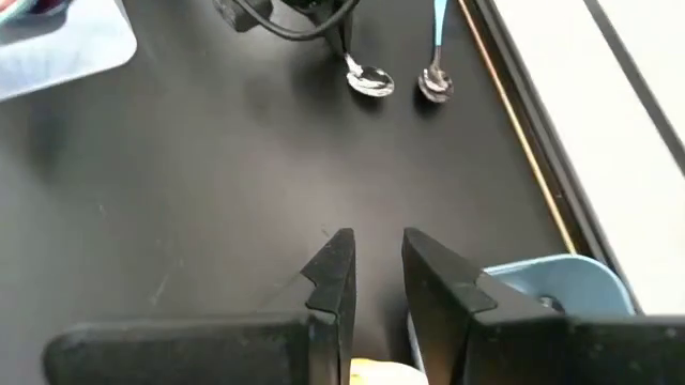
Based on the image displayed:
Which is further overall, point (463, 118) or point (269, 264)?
point (463, 118)

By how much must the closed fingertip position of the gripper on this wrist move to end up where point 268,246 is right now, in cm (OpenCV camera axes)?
(-7.3, 2.8, 18.8)

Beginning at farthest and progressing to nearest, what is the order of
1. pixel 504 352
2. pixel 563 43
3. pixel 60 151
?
pixel 563 43 > pixel 60 151 > pixel 504 352

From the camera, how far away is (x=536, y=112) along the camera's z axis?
0.345 metres

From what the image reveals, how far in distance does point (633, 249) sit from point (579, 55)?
8.60 inches

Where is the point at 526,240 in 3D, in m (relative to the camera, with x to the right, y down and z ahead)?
(0.172, 0.044, 0.323)

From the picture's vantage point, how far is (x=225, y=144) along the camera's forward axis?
318 millimetres

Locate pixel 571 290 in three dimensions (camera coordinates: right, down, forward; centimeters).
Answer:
(17.5, 7.5, 26.3)

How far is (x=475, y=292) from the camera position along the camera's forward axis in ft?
0.217

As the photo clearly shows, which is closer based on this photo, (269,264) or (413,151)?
(269,264)

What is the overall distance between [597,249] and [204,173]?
0.361 metres

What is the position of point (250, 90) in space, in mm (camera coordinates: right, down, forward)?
(-87, -99, 336)

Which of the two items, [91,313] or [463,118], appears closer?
[91,313]

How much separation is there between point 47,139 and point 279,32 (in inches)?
8.85

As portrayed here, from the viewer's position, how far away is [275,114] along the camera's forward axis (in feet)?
1.087

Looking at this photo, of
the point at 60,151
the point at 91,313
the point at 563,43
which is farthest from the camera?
the point at 563,43

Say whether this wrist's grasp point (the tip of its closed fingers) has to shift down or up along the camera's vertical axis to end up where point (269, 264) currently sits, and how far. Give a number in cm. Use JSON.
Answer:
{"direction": "down", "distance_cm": 4.2}

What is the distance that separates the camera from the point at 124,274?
280 millimetres

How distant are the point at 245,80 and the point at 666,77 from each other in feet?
1.521

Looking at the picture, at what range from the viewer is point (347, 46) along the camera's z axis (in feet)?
1.143

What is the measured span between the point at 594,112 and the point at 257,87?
0.356m

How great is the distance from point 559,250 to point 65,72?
1.572 ft

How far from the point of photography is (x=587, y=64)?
0.386 m

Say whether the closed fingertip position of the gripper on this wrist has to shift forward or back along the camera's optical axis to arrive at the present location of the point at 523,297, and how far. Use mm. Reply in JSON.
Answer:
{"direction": "back", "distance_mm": 44}

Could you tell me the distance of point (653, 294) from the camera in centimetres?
32.0

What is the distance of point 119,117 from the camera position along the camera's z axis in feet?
1.033

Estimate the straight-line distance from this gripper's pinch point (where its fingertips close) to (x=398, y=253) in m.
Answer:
0.206
